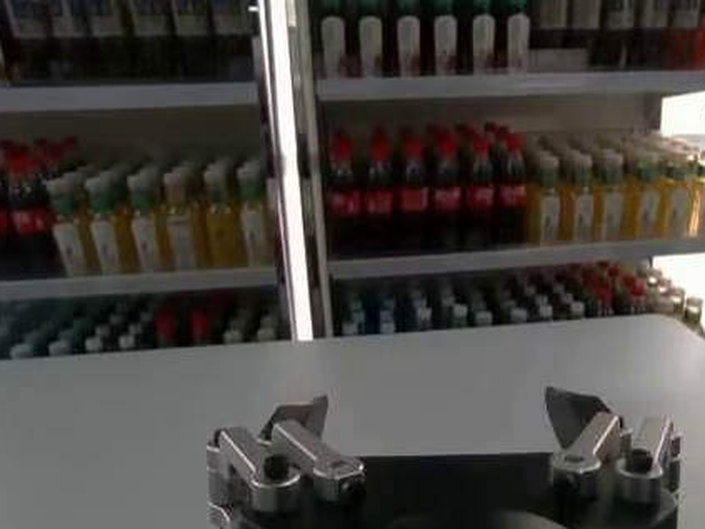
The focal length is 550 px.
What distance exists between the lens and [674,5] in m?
1.06

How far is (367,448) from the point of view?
45.1 cm

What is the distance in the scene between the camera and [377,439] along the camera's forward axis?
1.516ft

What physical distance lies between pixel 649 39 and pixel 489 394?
3.117 ft

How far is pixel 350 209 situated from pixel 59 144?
68.2 cm

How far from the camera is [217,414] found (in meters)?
0.52

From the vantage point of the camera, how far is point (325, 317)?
3.719 ft

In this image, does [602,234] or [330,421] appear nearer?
[330,421]

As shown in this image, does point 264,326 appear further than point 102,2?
Yes

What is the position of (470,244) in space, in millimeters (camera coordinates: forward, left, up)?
(1171, -257, 43)

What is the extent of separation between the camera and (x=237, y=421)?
1.664 ft

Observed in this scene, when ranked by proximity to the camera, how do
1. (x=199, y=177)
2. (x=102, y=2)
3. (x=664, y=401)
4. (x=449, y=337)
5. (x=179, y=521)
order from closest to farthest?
(x=179, y=521) → (x=664, y=401) → (x=449, y=337) → (x=102, y=2) → (x=199, y=177)

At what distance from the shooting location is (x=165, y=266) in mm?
1186

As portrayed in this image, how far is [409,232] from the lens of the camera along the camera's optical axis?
1165 mm

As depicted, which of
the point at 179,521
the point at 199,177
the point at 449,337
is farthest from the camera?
the point at 199,177

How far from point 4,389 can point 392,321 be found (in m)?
0.78

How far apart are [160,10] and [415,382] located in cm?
90.2

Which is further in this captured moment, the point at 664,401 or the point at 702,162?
the point at 702,162

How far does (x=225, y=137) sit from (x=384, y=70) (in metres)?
0.50

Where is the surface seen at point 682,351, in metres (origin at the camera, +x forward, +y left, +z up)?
(0.553, -0.358, -0.094)

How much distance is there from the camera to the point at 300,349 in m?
0.63

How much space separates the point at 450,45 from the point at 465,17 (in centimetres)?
6.5

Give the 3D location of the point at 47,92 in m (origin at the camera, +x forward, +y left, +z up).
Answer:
(1.095, 0.548, 0.310)
